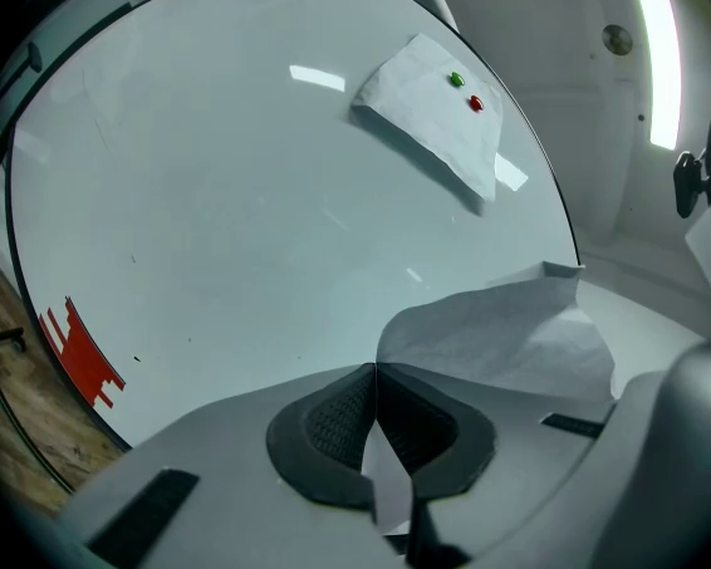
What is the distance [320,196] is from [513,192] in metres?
0.301

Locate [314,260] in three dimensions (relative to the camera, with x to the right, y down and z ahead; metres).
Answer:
(-0.032, -0.019, 0.147)

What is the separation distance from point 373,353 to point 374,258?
8.6 centimetres

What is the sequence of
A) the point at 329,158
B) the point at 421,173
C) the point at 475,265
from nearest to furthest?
the point at 329,158
the point at 421,173
the point at 475,265

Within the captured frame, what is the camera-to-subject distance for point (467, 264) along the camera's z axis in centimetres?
19.6

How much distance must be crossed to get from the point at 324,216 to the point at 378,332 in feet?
0.360

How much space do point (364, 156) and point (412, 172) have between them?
0.052 m

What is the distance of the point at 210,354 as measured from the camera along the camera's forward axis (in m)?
0.127

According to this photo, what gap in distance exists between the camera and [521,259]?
0.776ft

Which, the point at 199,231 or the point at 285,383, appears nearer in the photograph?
the point at 199,231

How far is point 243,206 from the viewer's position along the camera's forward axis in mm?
127

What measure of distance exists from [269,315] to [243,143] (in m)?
0.141

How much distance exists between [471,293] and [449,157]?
161 millimetres

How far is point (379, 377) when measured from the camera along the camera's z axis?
0.321 feet

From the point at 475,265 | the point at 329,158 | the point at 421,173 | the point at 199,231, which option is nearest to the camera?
the point at 199,231

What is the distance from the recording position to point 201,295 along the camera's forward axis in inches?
4.84

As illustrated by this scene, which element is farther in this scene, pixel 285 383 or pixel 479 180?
pixel 479 180

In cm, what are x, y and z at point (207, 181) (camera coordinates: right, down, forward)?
(-11.6, -7.7, 11.6)

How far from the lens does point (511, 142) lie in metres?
0.225

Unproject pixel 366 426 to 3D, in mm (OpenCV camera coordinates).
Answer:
(5, 79, 93)

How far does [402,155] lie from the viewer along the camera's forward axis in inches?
6.42

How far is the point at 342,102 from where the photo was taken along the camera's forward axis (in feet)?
0.458
